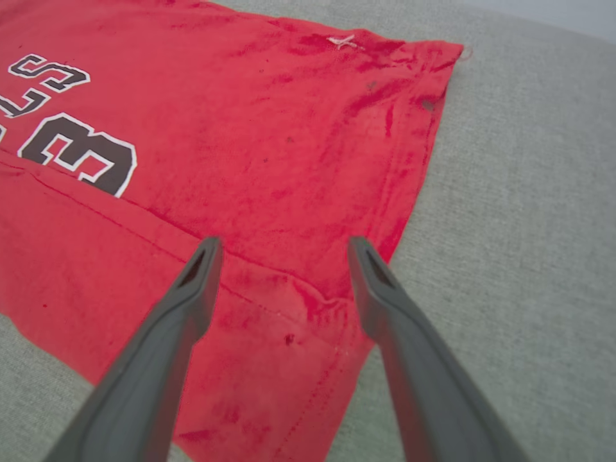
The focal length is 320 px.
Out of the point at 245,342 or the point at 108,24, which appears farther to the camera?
the point at 108,24

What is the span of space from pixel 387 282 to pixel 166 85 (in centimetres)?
19.7

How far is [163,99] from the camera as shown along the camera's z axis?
19.4 centimetres

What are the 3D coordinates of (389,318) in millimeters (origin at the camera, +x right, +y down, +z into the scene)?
(20, 21, 78)

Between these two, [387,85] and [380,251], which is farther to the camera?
[387,85]

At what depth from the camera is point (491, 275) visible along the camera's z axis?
15.8 cm

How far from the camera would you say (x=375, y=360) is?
0.141 meters

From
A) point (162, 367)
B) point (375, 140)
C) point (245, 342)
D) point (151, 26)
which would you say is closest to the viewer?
point (162, 367)

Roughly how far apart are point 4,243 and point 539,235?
28.0 centimetres

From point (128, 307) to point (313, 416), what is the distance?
0.095 meters

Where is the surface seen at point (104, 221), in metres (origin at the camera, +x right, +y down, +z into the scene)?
(-0.107, -0.005, 0.154)

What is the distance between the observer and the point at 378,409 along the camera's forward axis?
0.134 meters

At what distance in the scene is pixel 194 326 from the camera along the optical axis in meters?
0.079

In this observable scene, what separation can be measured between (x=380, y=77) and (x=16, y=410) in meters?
0.266

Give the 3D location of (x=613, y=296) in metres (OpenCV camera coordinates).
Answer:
(0.148, 0.032, 0.158)

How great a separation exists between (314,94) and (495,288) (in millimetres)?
150

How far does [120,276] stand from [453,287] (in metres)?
0.160

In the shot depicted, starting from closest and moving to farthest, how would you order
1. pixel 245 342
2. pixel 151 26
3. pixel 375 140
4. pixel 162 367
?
pixel 162 367 < pixel 245 342 < pixel 375 140 < pixel 151 26

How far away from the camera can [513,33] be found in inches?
9.87

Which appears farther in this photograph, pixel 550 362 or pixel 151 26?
pixel 151 26

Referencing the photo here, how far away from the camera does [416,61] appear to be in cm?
20.7

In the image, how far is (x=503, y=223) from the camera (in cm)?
16.9

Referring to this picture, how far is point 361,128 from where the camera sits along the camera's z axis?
7.40 inches
